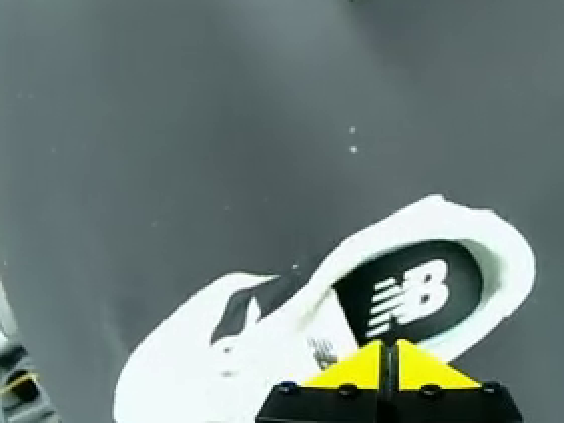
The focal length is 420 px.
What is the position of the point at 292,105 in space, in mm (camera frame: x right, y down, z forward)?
(6, -79, 311)

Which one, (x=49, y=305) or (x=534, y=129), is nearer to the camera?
(x=534, y=129)

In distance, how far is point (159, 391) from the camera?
244 millimetres

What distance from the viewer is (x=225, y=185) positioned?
31.3 cm

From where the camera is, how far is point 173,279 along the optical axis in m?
0.314

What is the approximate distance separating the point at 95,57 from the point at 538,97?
386mm

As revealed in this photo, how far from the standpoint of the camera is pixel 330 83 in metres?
0.308

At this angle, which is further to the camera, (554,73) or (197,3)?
(197,3)

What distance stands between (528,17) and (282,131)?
0.751 ft

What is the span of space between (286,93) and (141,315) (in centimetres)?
20.4

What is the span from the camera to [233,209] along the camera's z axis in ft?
1.018

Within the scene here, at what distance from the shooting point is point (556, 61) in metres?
0.279

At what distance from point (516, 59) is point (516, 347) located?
229 mm

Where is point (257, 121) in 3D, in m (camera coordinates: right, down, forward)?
(-0.019, -0.067, 0.314)

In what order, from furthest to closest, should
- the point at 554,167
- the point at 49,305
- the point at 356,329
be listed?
1. the point at 49,305
2. the point at 554,167
3. the point at 356,329

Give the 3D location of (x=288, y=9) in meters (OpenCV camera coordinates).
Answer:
(-0.002, -0.163, 0.320)

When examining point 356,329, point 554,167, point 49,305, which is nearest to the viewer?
point 356,329

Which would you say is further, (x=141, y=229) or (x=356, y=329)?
(x=141, y=229)

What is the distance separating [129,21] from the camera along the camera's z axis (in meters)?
0.346

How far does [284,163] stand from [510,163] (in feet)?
0.552

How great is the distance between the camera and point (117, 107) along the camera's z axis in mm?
338

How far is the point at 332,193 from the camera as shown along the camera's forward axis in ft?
0.982

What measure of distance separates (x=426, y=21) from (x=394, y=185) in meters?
0.138
